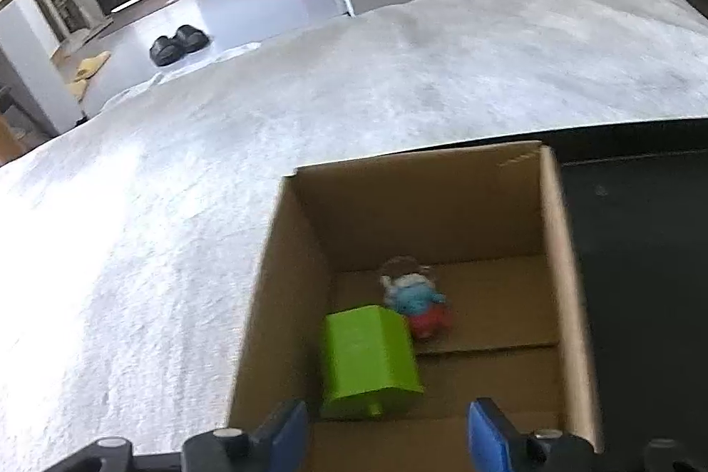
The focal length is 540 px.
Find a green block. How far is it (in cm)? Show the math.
Location: (368, 353)
Edges: (371, 305), (371, 418)
Size in pixels = 418 - 305 = 113 px
True size ~ 6.0 cm
Distance = focal length * true size / size in pixels = 540 * 6.0 / 113 = 28.7 cm
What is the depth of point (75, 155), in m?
0.626
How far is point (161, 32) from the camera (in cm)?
206.6
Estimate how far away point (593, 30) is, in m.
0.495
